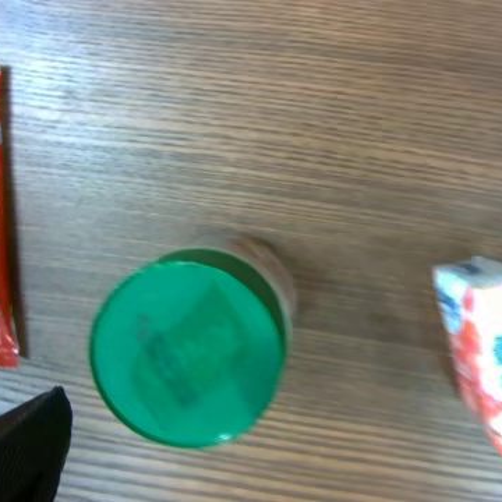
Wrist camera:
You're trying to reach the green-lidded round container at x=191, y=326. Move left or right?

Left

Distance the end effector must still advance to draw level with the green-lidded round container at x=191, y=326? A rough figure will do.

About 0.05 m

